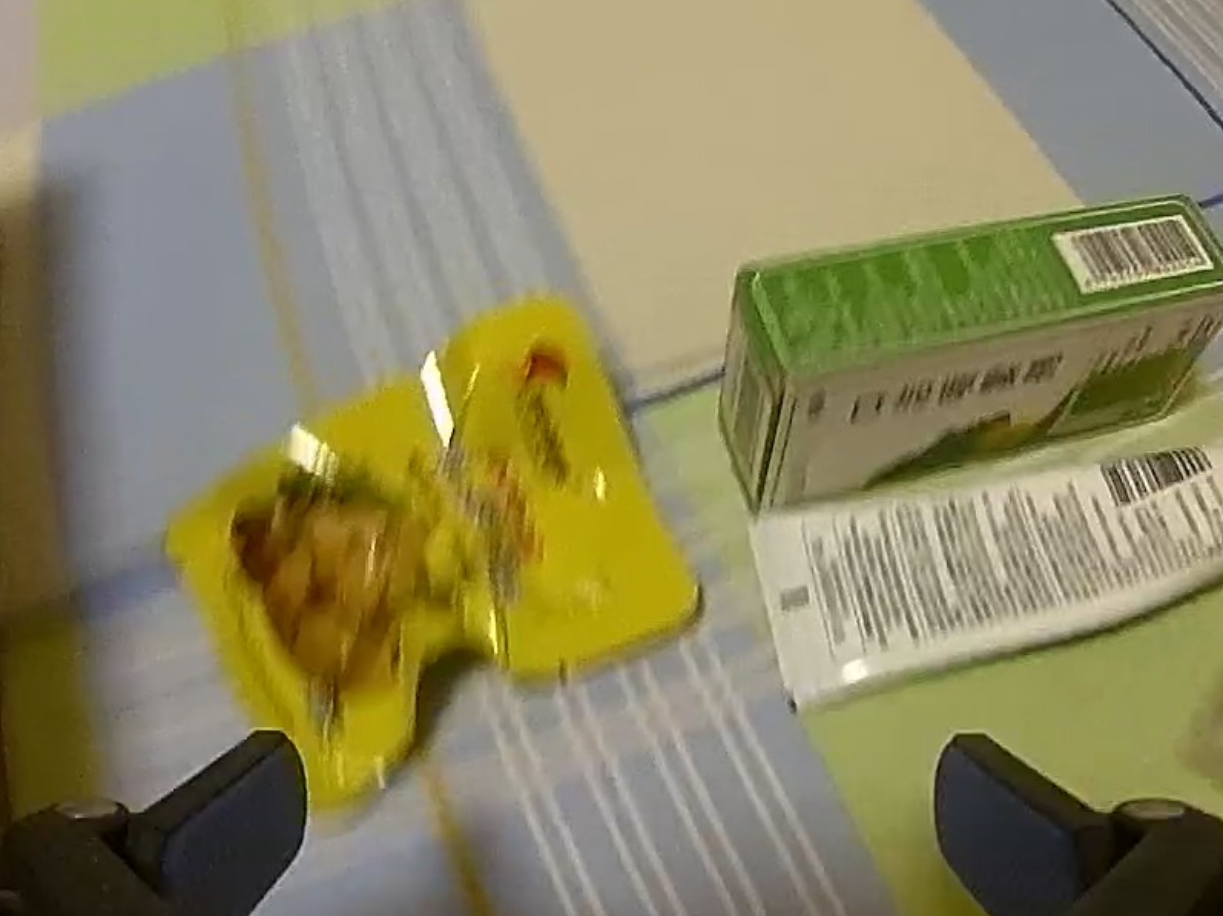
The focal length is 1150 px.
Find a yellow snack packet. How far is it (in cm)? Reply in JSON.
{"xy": [461, 507], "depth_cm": 24.0}
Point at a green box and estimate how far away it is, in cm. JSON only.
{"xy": [955, 347], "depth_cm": 21.9}
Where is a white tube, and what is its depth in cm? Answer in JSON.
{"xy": [938, 576], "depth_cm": 24.6}
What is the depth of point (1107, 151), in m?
0.323
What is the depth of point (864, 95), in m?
0.330
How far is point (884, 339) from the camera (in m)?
0.218
